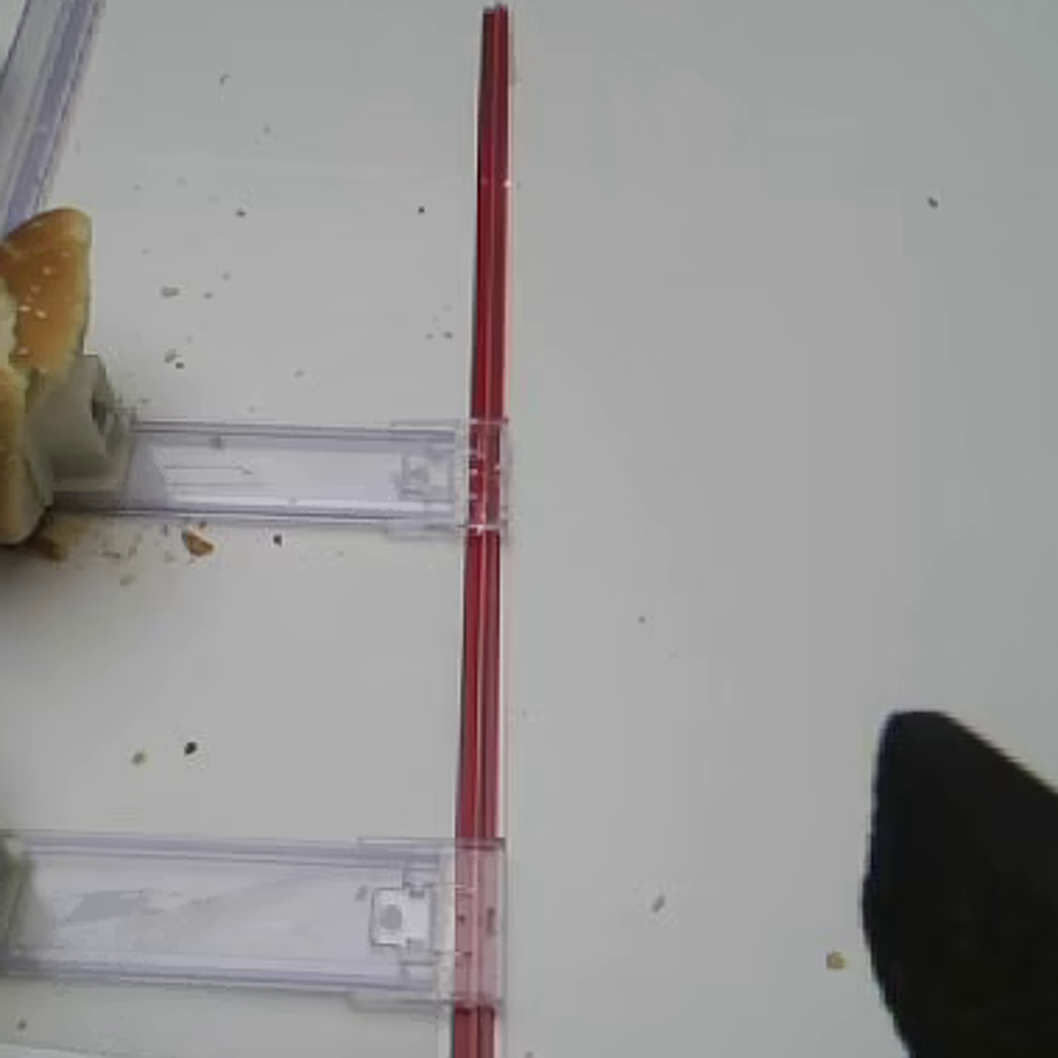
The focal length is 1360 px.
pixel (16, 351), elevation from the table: 8.0 centimetres
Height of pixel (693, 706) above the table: 0.0 centimetres
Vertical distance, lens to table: 33.6 centimetres
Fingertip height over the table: 22.1 centimetres
